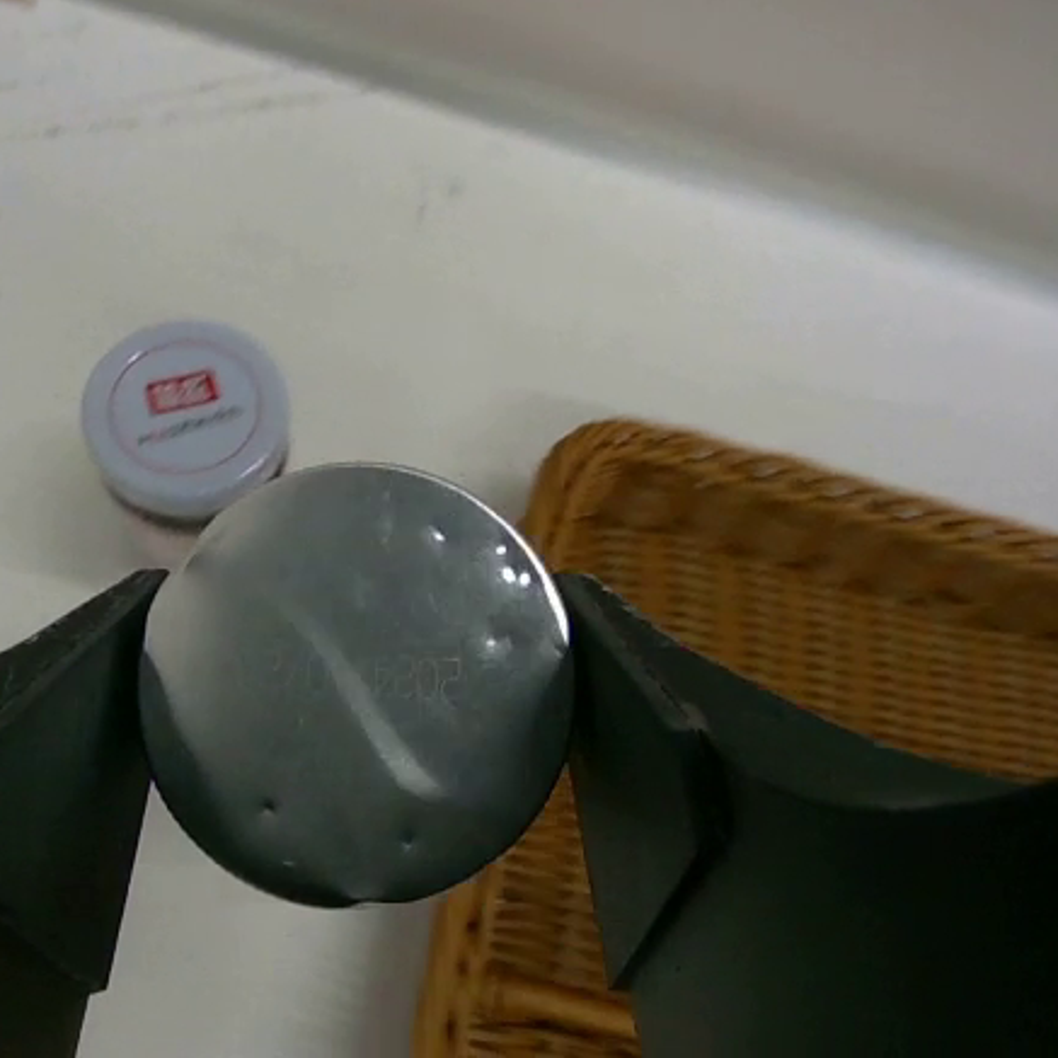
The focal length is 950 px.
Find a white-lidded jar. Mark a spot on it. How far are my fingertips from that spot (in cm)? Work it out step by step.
Where the fingertips would meet: pixel (361, 595), depth ≈ 14.9 cm
White-lidded jar: pixel (185, 405), depth ≈ 28.2 cm
Forward = object depth - fingertip depth = 28.2 - 14.9 = 13.3 cm
Right of the fingertips ≈ -5.7 cm
Down from the fingertips ≈ -4.2 cm
Distance = √(forward² + right² + down²) = √(13.3² + (-5.7)² + (-4.2)²) = 15.1 cm
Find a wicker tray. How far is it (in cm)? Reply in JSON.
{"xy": [986, 645], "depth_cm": 37.3}
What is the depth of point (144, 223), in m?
0.42
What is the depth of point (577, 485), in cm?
32.0
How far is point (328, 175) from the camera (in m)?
0.44
